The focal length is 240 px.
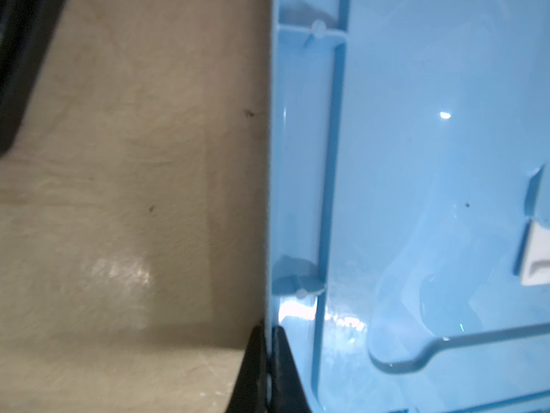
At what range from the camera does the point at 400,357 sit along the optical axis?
10.9 centimetres

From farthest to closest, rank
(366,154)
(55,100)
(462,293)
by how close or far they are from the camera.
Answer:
(462,293), (366,154), (55,100)

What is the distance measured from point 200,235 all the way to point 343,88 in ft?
0.21

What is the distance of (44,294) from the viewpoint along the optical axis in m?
0.08

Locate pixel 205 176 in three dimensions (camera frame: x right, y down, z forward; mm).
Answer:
(-22, -9, 77)

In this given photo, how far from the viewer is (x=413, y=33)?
0.08 meters

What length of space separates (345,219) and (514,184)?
73 millimetres

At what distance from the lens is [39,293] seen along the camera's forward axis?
0.08 metres

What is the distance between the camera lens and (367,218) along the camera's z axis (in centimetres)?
9.1

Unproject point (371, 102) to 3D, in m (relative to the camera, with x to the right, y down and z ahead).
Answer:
(0.032, -0.032, 0.081)

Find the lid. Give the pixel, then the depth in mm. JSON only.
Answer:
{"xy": [464, 142], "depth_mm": 92}

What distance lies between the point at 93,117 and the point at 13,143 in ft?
0.07

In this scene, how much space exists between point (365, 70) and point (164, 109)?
6.4 centimetres

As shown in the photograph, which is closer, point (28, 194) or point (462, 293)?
point (28, 194)

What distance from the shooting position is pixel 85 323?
0.08m

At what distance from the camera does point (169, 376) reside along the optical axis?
0.09 m

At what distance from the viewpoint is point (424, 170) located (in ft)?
0.30
